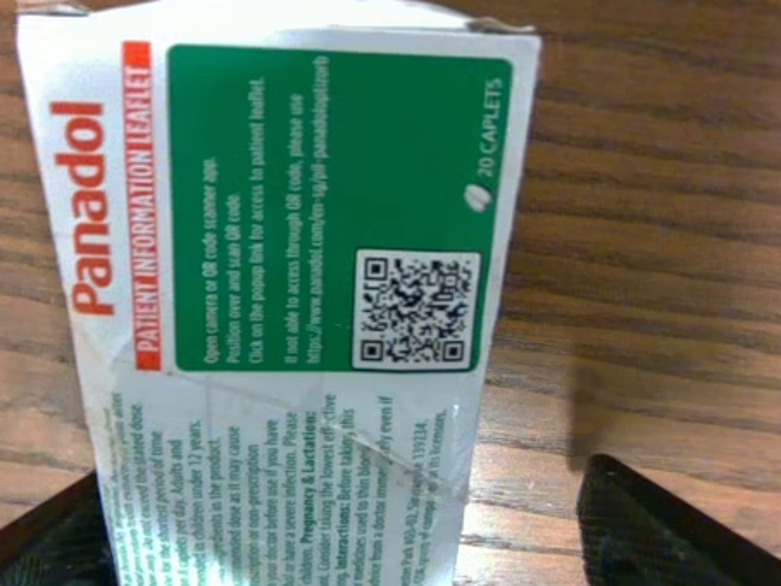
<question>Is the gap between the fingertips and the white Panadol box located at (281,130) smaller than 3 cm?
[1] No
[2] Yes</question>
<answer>[1] No</answer>
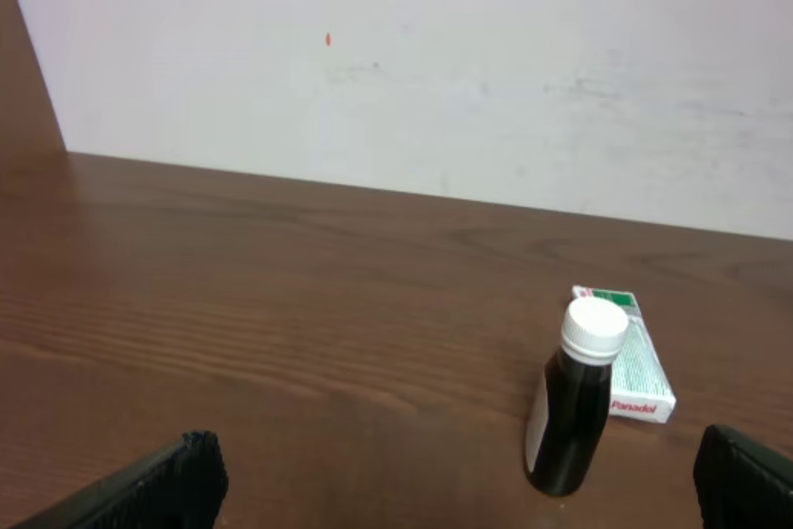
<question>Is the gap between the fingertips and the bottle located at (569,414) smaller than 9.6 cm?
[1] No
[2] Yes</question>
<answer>[1] No</answer>
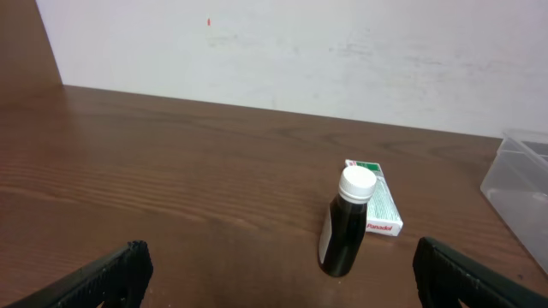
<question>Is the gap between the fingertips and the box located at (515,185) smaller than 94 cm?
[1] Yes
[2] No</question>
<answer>[1] Yes</answer>
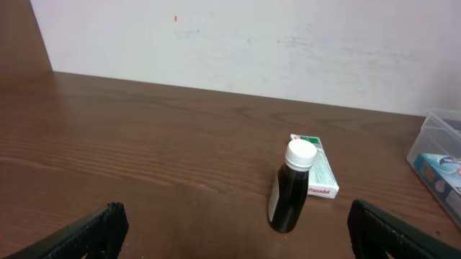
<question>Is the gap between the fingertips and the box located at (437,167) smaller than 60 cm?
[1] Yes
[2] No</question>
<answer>[1] Yes</answer>
